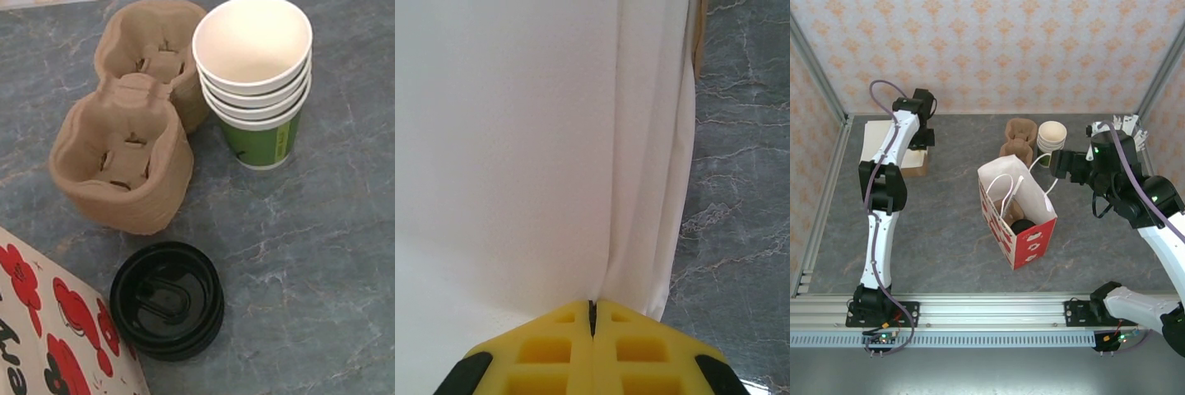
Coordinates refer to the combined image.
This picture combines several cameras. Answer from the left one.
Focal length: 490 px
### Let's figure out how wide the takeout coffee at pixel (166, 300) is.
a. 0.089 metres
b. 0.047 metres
a

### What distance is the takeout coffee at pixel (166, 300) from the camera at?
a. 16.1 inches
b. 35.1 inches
a

